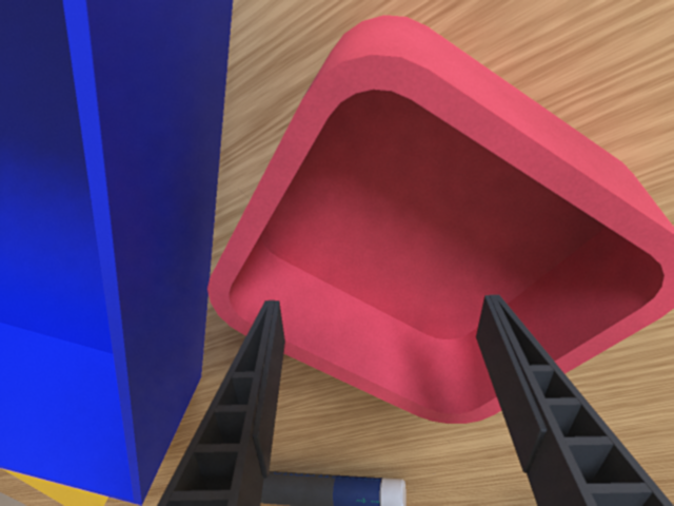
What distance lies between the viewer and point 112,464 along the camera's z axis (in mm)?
190

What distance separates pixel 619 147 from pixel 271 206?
0.100m

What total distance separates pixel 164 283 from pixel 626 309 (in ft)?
0.423

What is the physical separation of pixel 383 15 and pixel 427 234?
2.72 inches

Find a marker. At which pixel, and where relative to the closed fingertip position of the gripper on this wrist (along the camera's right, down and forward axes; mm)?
[332, 490], offset (-16, 126, 141)

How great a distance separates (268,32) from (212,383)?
181 millimetres

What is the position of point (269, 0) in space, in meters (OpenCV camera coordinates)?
(-0.018, -0.067, 0.116)

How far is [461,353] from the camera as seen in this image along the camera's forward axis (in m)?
0.174

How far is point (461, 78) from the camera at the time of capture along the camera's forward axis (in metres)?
0.094

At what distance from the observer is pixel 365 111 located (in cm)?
12.7

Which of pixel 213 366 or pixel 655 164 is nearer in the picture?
pixel 655 164

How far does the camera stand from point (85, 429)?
0.197 m

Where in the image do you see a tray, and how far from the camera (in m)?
(438, 227), 0.148 m

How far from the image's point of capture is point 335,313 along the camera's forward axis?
0.164m

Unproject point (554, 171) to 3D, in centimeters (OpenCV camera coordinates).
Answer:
(4.7, -1.8, 9.4)

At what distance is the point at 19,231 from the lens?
0.181 meters

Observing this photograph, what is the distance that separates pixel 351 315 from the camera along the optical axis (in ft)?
0.549

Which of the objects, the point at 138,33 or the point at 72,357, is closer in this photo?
the point at 138,33

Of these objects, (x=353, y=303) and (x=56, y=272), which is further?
(x=56, y=272)
